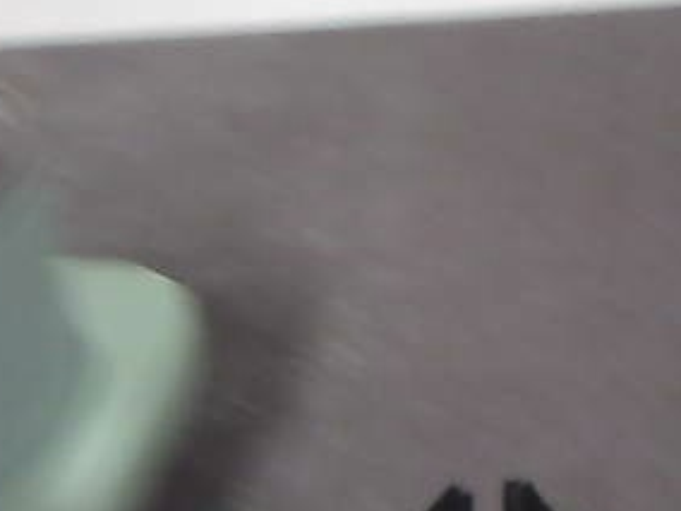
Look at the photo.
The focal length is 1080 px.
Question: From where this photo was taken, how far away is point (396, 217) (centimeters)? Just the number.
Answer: 51.7

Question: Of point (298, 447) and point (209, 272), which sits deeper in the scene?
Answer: point (209, 272)

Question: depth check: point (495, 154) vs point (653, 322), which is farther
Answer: point (495, 154)

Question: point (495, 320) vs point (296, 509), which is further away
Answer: point (495, 320)

